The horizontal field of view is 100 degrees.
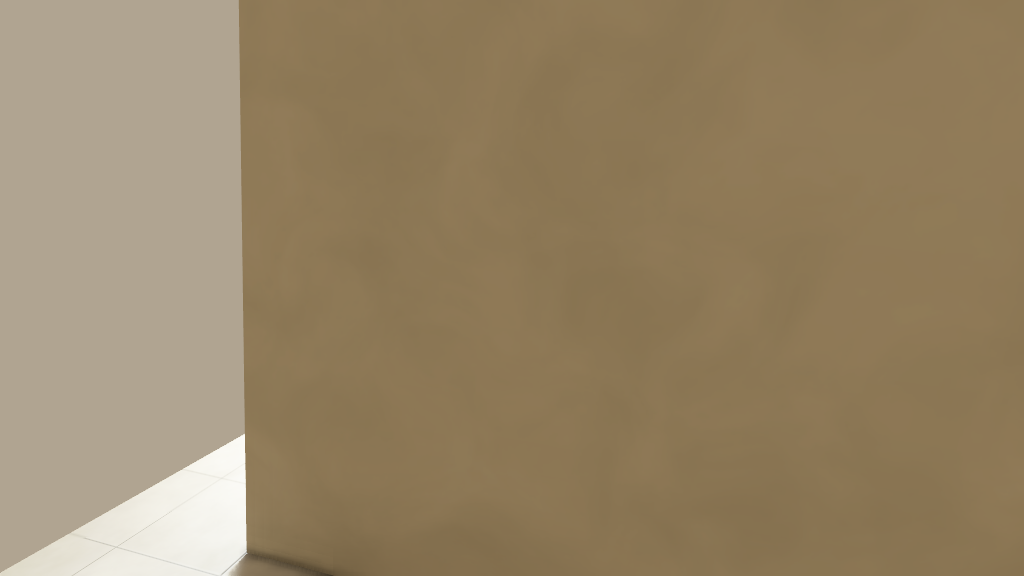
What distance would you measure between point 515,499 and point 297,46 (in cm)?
136.7

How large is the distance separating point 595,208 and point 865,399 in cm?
75.3

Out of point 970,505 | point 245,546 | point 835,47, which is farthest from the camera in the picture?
point 245,546

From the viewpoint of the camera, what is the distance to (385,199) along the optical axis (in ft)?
3.84

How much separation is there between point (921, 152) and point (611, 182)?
2.070ft

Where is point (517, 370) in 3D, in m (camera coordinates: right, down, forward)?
(0.015, 0.219, 1.155)

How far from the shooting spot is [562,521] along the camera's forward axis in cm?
118.5

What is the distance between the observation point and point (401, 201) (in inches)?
45.68

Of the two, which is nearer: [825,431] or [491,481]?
[825,431]

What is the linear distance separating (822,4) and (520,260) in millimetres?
842

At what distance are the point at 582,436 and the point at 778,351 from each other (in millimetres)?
516

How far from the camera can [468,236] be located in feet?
3.72

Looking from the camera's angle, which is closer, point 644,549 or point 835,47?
point 835,47

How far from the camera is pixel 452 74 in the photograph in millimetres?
1088

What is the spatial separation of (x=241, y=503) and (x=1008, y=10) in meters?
2.56

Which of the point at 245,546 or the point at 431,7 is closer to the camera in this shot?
the point at 431,7

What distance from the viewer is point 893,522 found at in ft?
3.31

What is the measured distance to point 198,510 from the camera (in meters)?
1.61

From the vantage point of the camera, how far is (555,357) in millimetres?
1128

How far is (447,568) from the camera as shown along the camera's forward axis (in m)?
1.28

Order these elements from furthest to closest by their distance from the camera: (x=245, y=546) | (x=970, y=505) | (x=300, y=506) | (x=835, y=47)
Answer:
1. (x=245, y=546)
2. (x=300, y=506)
3. (x=970, y=505)
4. (x=835, y=47)

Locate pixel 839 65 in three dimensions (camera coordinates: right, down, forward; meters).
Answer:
(0.690, -0.469, 0.915)

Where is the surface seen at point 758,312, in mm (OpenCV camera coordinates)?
(574, 57, 1012)
